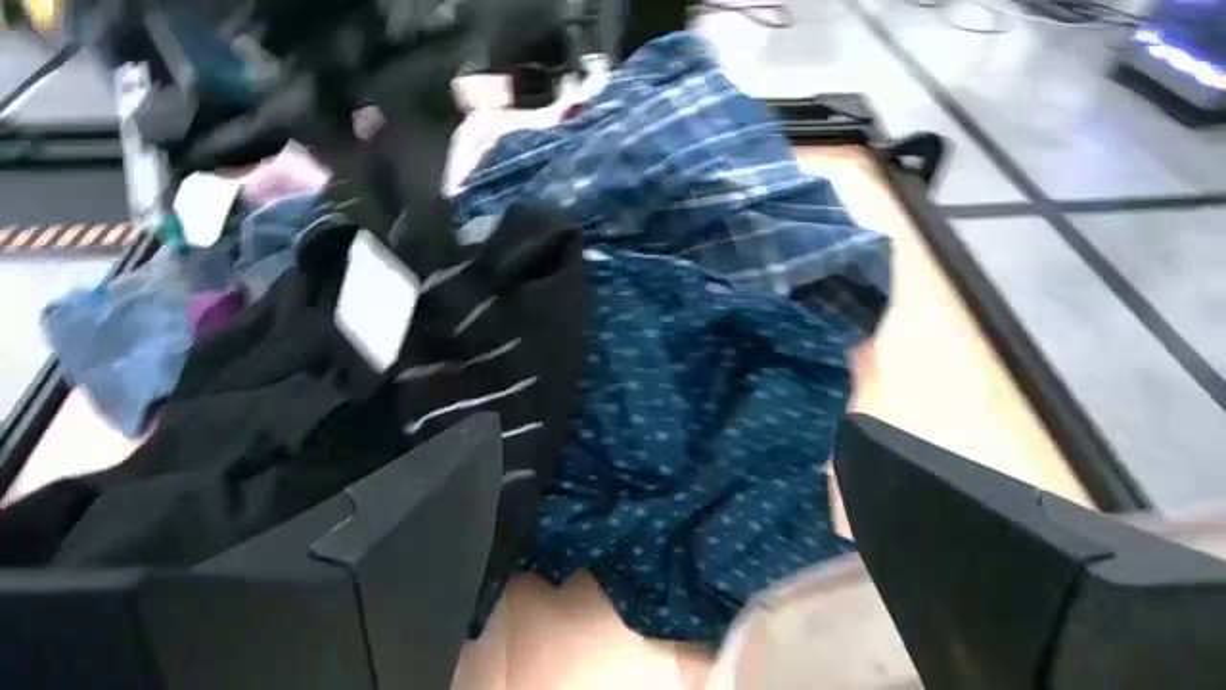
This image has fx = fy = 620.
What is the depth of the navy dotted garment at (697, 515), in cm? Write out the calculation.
Physical size ~ 20.4 cm
Opposite edges: (673, 636), (743, 292)
Size in the image = sqrt((743 - 673)**2 + (636 - 292)**2) = 351 px
Distance from the camera = focal length * physical size / size in the image = 620 * 20.4 / 351 = 36.0 cm
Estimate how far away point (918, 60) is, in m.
2.722
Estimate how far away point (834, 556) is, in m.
0.367
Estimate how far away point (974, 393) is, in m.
0.471
